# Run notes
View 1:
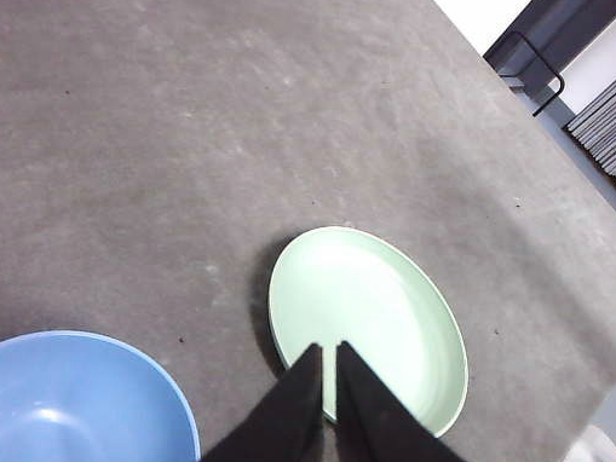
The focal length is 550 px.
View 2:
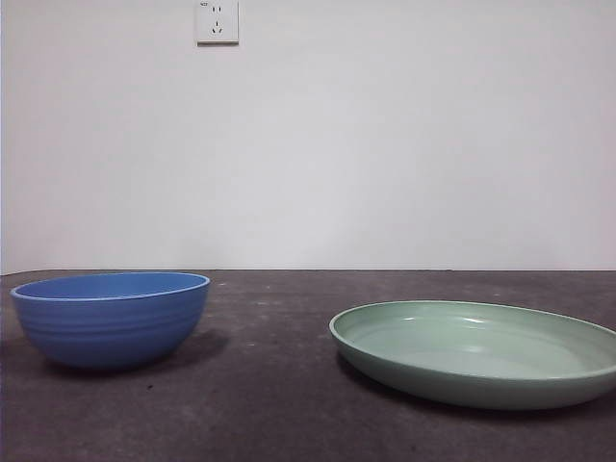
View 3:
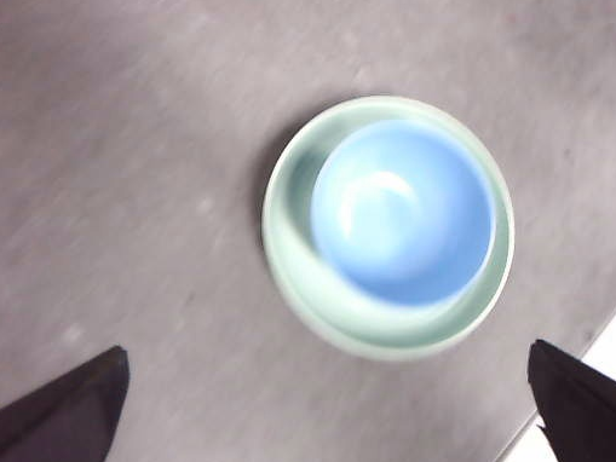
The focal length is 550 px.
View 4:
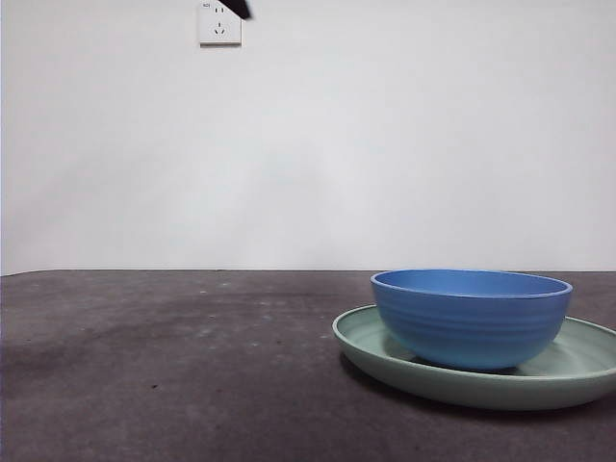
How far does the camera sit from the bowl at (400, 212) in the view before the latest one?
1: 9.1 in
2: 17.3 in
2

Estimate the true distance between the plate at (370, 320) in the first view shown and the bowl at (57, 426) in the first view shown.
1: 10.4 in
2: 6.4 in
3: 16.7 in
1

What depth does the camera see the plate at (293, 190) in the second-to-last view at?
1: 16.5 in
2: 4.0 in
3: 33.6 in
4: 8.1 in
1

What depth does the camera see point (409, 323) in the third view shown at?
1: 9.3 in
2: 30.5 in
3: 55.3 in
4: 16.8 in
4

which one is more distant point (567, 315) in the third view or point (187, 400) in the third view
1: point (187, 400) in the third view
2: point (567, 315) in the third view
2

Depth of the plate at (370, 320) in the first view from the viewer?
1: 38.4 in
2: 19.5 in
2

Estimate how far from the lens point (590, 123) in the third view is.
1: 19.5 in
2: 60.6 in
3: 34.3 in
1

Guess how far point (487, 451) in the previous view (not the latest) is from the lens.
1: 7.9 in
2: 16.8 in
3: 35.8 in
2

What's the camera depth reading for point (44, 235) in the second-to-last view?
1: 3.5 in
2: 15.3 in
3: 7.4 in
2

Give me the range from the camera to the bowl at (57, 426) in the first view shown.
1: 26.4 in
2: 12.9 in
2

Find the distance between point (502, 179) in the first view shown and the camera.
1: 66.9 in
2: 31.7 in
2

